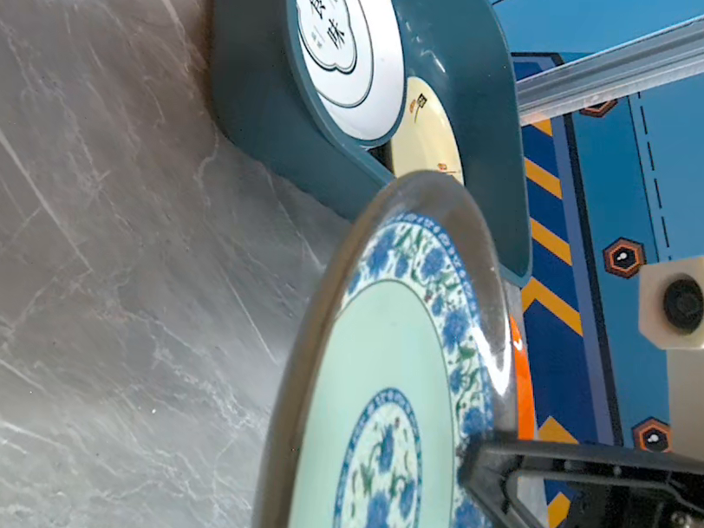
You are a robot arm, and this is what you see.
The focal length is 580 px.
Q: The teal patterned plate @ (368,504): less than 0.2 m from camera? (Y/N)
A: Y
Q: Identify the one closer to the camera: the surface at (22,396) or the surface at (694,374).
A: surface at (22,396)
Q: Judging by depth only, is the surface at (155,270) nearer to the viewer than the surface at (8,165)? (Y/N)
A: N
Q: Tell me if the surface at (233,459) is beyond 0.47 m from the camera. (Y/N)
A: N
Q: Range to the surface at (72,327) (meters)?
A: 0.219
Q: At what distance from the camera does the surface at (72,495) appear (meters)?
A: 0.210
